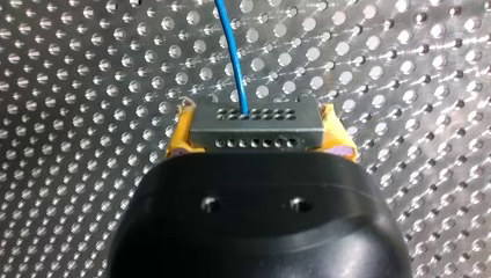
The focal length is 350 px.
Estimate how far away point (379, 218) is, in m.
0.074
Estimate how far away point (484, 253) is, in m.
0.263
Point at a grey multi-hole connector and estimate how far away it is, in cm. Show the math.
Location: (280, 126)
Opposite edges: (192, 123), (321, 123)
Size in the image = 321 − 192 = 129 px
Actual size ≈ 4.2 cm
Depth = focal length × actual size ÷ size in the image = 350 × 4.2 ÷ 129 = 11.4 cm
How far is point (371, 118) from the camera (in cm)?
25.0
